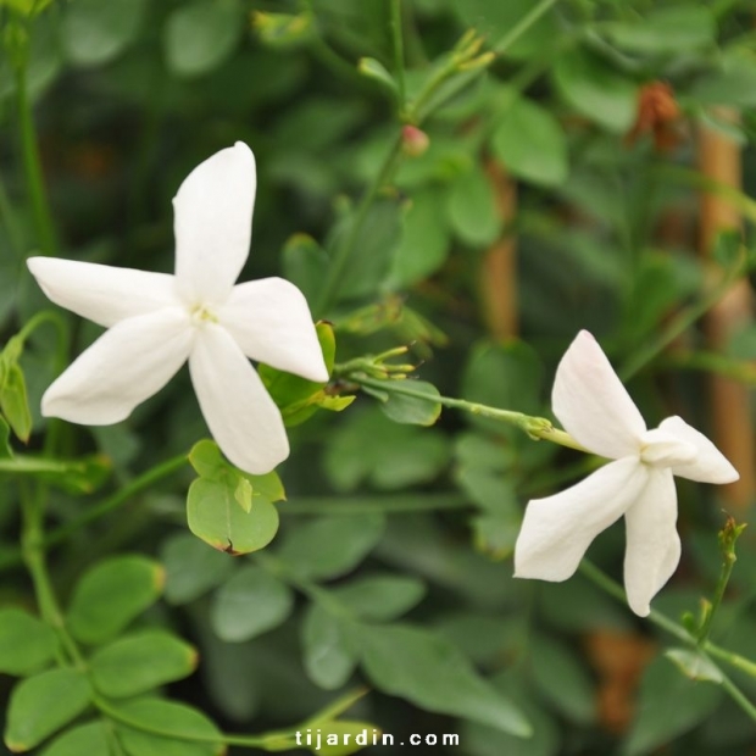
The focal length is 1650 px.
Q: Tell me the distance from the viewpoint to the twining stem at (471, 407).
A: 7.7 inches
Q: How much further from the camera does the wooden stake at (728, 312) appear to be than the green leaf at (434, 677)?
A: 2.9 inches
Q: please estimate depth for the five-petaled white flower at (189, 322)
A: 7.5 inches
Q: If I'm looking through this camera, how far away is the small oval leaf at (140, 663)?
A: 9.2 inches
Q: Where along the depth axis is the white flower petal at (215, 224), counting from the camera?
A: 7.5 inches
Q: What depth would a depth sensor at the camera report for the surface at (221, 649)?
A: 11.6 inches
